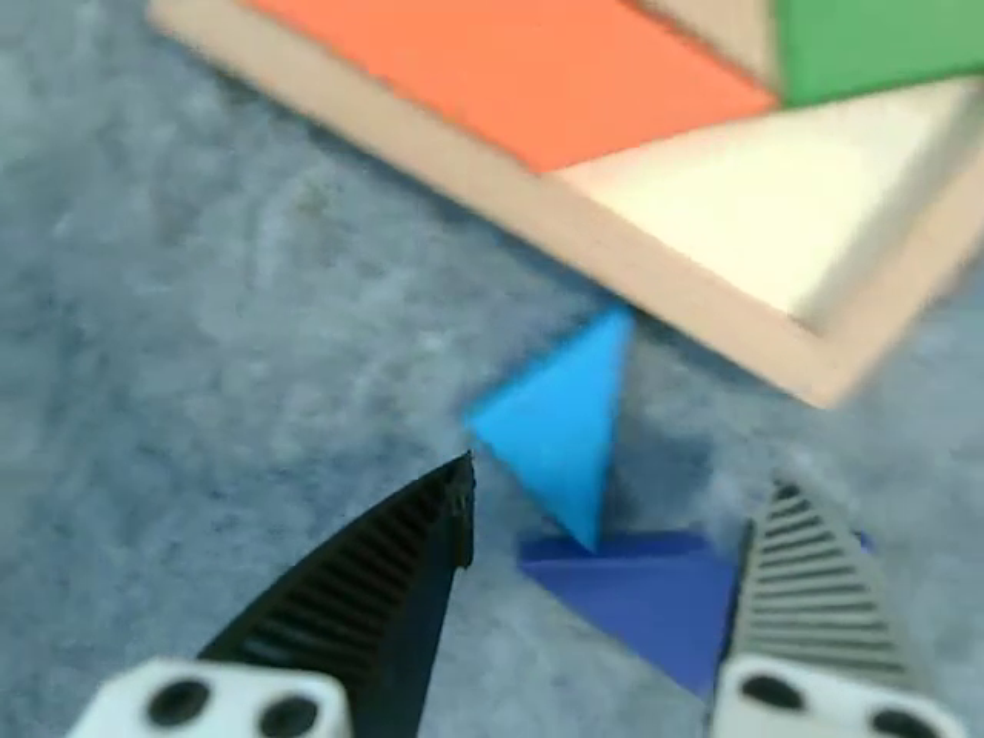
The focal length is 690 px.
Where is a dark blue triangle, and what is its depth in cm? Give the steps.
Location: (644, 591)
Edge pixels: (604, 632), (675, 532)
Size in pixels = sqrt((675 - 604)**2 + (632 - 532)**2) = 123 px
Real size ~ 2.6 cm
Depth = focal length * real size / size in pixels = 690 * 2.6 / 123 = 14.6 cm
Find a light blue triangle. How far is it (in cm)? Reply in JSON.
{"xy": [563, 429], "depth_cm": 12.7}
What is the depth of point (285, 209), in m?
0.12
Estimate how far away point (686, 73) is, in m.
0.10
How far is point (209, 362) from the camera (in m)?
0.13
